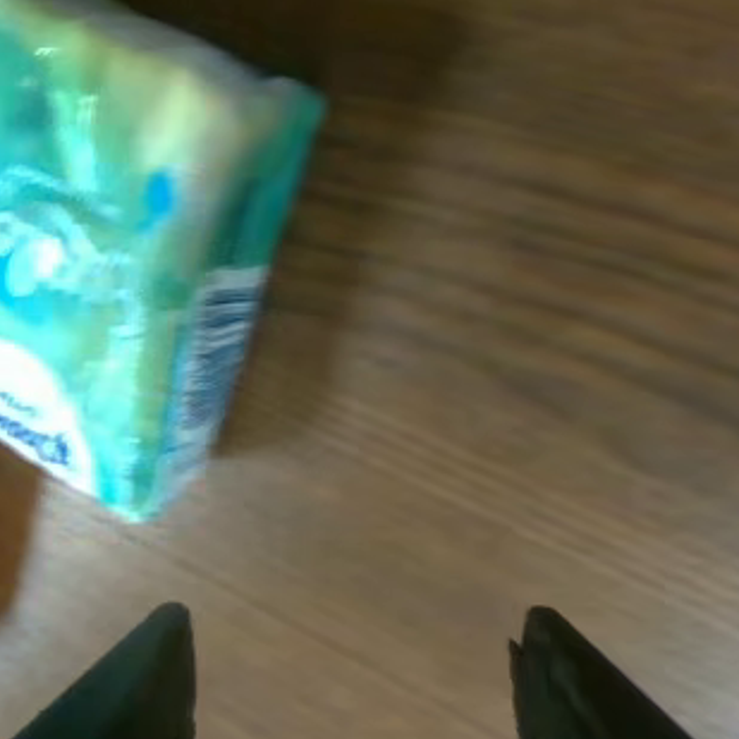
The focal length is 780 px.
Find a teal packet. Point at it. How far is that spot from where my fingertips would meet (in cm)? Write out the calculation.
Where the fingertips would meet: at (350, 645), depth ≈ 9.5 cm
Teal packet: at (127, 144), depth ≈ 10.9 cm
Ahead = object depth − fingertip depth = 10.9 − 9.5 = 1.4 cm
Right of the fingertips ≈ -3.1 cm
Down from the fingertips ≈ -6.5 cm
Straight-line distance = √(ahead² + right² + down²) = √(1.4² + (-3.1)² + (-6.5)²) = 7.3 cm
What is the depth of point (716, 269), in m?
0.109
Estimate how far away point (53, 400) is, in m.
0.126
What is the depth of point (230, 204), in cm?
11.1
